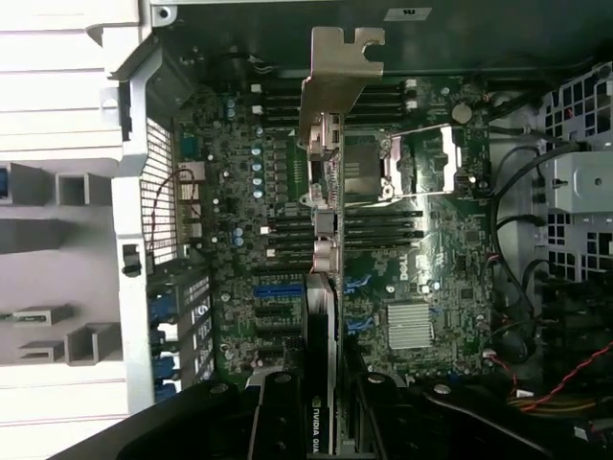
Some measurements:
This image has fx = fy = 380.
the silvery end bracket at (339, 67)/the spot at pixel (275, 125) farther from lens: The spot at pixel (275, 125)
viewer distance to the spot at pixel (372, 171): 37.1 centimetres
lens-to-motherboard at (230, 192) distance: 36.9 centimetres
z offset the spot at pixel (115, 306) from the spot at pixel (282, 61): 5.1 centimetres
